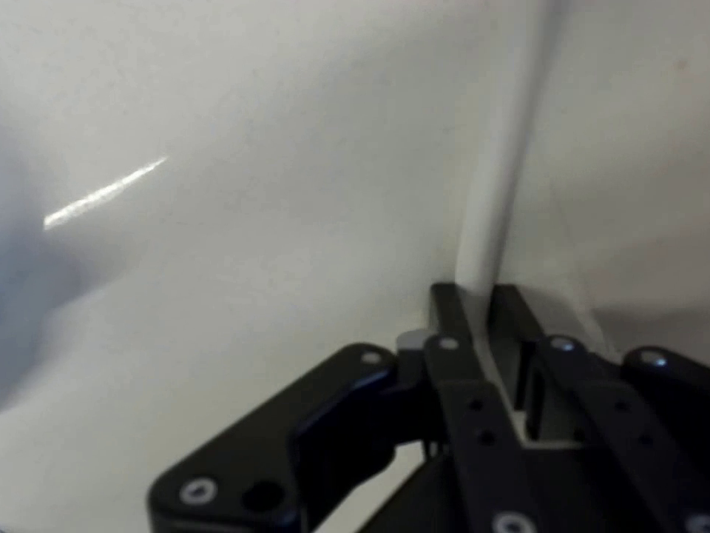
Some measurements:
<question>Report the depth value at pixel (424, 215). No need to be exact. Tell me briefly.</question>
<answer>The range from the camera to pixel (424, 215) is 16 cm.</answer>
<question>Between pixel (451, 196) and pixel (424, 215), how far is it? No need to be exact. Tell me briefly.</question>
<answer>The actual distance between pixel (424, 215) and pixel (451, 196) is close to 1 cm.</answer>
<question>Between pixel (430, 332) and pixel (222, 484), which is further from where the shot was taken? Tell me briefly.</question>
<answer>Checking pixel (222, 484) against pixel (430, 332), the farther from the camera turns out to be pixel (430, 332).</answer>
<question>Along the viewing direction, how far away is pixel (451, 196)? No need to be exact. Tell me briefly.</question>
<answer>Pixel (451, 196) lies at roughly 15 cm from the camera.</answer>
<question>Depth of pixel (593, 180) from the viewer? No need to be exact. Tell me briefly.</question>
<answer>The camera is separated from pixel (593, 180) by 15 cm.</answer>
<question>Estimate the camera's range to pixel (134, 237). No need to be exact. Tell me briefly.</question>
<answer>The camera is separated from pixel (134, 237) by 16 cm.</answer>
